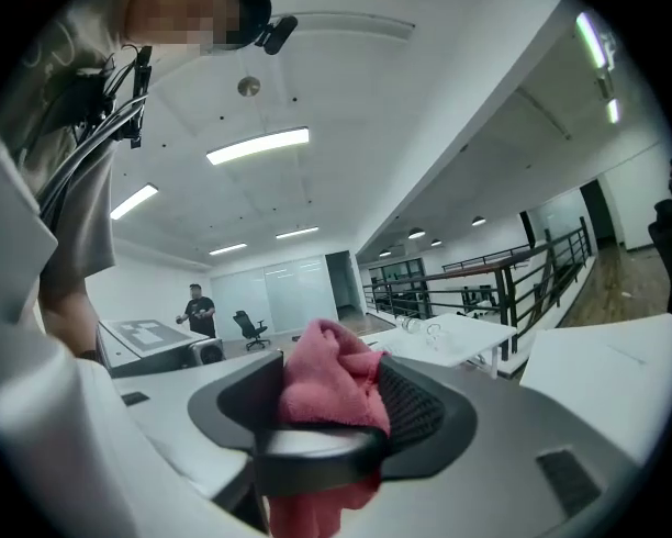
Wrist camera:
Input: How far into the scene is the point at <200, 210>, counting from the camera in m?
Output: ~3.35 m
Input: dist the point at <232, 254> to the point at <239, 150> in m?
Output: ~4.67 m
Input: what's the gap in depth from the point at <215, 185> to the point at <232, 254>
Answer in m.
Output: ~2.47 m
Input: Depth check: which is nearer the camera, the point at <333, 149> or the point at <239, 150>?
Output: the point at <239, 150>
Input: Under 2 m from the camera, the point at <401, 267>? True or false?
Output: false
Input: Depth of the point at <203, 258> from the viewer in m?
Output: ~4.94 m
